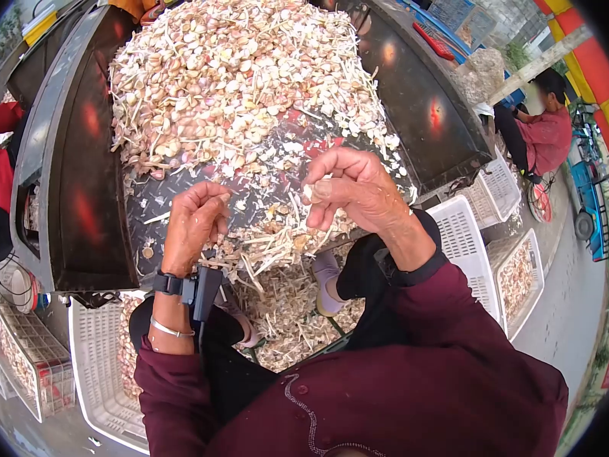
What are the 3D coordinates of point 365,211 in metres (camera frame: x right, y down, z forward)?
(0.063, -0.018, 0.236)

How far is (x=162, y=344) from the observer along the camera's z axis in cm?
23.0

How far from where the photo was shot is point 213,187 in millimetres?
310

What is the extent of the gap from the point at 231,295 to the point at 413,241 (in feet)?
2.057

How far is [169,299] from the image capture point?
0.249m

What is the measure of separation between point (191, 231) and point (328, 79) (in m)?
0.484

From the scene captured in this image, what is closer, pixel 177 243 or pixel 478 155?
pixel 177 243

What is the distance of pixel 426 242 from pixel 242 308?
24.98 inches

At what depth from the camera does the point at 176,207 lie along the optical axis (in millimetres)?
269

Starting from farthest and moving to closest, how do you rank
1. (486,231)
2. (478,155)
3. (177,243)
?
(486,231)
(478,155)
(177,243)

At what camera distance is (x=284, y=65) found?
45.1cm

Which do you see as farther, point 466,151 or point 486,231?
point 486,231

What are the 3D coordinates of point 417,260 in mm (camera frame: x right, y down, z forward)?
(145, 40, 273)

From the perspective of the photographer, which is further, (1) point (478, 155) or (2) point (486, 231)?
(2) point (486, 231)

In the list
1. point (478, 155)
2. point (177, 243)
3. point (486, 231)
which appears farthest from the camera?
point (486, 231)

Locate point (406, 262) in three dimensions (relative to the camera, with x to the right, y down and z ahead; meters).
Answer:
(0.134, 0.045, 0.286)

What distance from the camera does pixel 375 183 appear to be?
9.34 inches

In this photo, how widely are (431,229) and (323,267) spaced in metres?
0.457

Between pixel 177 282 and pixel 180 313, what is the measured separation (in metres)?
0.043

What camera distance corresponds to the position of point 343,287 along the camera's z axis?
644 mm

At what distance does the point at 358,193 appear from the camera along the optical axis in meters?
0.221

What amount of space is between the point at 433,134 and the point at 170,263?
1.732 ft

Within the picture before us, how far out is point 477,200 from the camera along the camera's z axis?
842mm
